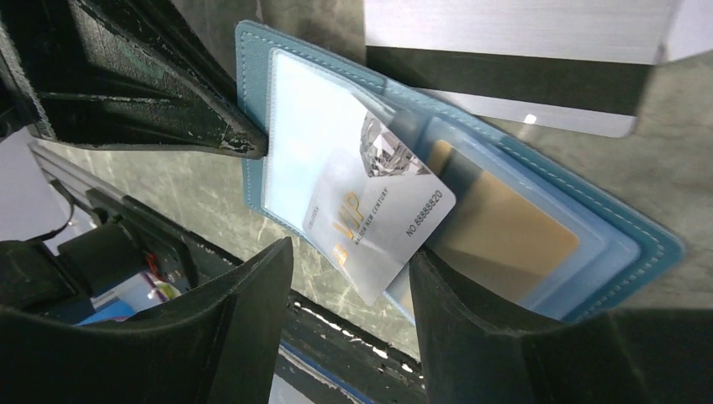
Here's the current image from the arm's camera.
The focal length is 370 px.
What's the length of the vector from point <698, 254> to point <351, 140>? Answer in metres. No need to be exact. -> About 0.11 metres
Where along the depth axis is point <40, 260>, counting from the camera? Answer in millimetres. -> About 317 millimetres
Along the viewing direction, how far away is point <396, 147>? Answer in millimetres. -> About 122 millimetres
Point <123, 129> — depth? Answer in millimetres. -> About 153 millimetres
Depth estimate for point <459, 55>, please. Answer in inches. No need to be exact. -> About 4 inches
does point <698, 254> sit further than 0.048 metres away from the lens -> Yes
